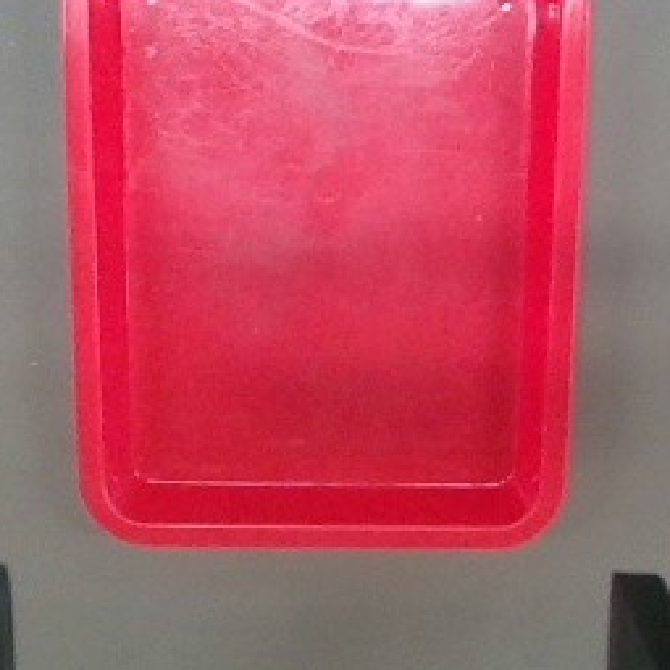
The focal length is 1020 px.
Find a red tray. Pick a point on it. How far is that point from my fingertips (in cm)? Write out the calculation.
Where the fingertips would meet: at (320, 595), depth: about 16.4 cm
Red tray: at (332, 235), depth: about 55.7 cm
Forward = object depth - fingertip depth = 55.7 - 16.4 = 39.3 cm
Right of the fingertips: about -1.9 cm
Down from the fingertips: about -5.4 cm
Distance = sqrt(forward^2 + right^2 + down^2) = sqrt(39.3^2 + (-1.9)^2 + (-5.4)^2) = 39.7 cm
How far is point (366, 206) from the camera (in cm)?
55.4
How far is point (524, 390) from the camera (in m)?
0.57
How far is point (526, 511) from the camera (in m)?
0.56
